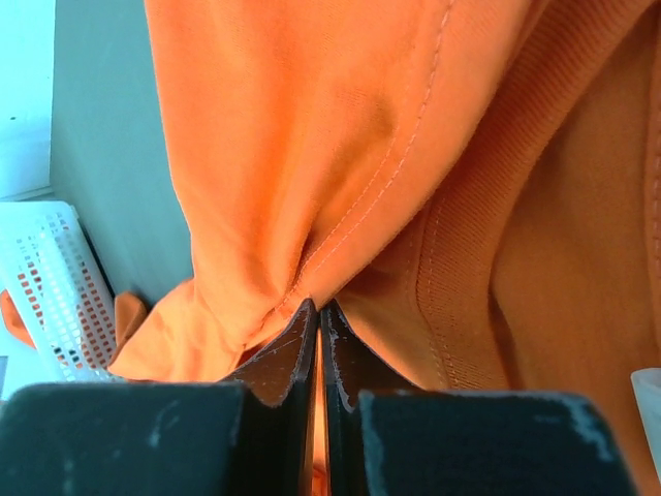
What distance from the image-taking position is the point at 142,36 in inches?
7.81

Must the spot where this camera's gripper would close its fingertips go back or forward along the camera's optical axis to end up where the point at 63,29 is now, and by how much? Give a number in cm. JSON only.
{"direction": "forward", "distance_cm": 14.6}

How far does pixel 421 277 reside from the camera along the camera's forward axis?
0.349ft

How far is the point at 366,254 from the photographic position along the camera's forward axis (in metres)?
0.11

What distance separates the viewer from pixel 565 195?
78 millimetres

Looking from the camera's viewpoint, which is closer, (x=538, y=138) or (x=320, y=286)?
(x=538, y=138)

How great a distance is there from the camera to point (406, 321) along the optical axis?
11.7 cm

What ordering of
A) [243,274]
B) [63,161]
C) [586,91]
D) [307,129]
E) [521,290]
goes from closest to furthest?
[586,91] < [521,290] < [307,129] < [243,274] < [63,161]

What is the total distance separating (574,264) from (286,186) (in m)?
0.09

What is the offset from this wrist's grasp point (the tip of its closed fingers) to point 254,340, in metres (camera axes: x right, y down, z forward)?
(-0.030, 0.019, 0.030)

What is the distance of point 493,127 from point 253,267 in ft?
0.32

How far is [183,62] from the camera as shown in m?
0.13

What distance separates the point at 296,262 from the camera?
13.6 centimetres

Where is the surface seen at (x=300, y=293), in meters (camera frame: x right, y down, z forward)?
(-0.010, 0.015, 0.139)

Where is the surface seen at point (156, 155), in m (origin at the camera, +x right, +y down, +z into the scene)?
(-0.105, -0.058, 0.243)

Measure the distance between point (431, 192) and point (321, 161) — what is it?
0.04 m

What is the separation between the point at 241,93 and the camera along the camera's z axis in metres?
0.13

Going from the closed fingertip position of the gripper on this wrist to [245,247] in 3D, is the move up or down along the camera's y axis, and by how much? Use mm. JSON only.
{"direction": "up", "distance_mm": 22}

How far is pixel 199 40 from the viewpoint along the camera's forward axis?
0.13 meters

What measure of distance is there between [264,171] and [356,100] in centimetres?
4.5

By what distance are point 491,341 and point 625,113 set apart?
2.26 inches

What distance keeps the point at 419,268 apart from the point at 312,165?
0.04 m

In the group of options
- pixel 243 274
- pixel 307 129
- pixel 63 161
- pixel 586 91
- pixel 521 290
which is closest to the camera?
pixel 586 91

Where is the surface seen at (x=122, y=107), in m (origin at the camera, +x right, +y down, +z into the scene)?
(-0.134, -0.092, 0.258)

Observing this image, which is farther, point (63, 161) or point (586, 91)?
point (63, 161)

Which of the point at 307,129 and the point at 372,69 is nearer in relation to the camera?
the point at 372,69

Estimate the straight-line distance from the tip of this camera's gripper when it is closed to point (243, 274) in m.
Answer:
0.03
